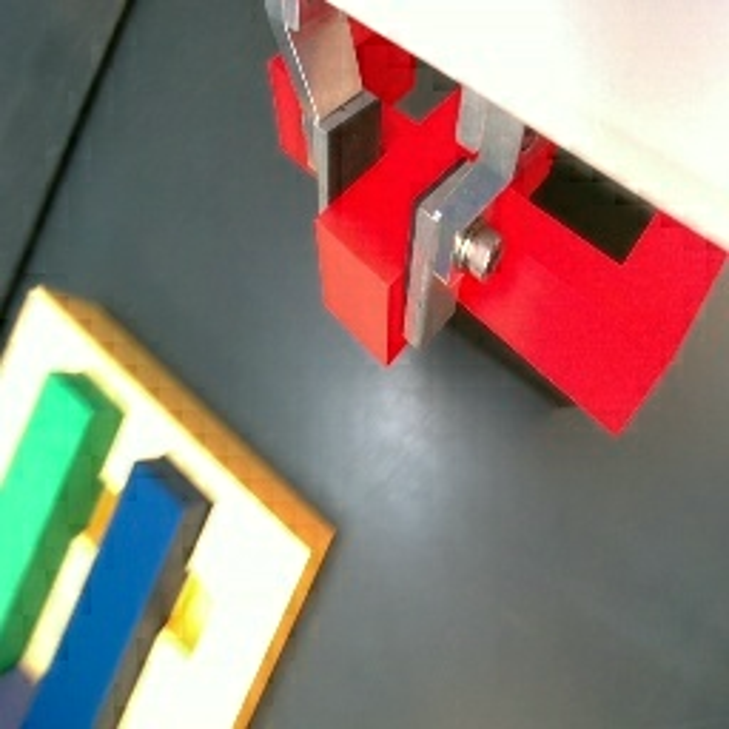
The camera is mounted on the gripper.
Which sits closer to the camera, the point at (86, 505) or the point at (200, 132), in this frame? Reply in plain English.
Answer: The point at (86, 505), it seems.
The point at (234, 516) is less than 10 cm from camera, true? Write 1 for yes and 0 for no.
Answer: 0
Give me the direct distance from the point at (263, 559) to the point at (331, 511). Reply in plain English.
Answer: They're about 6.1 cm apart.
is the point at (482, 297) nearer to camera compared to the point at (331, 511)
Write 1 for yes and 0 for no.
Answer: 1
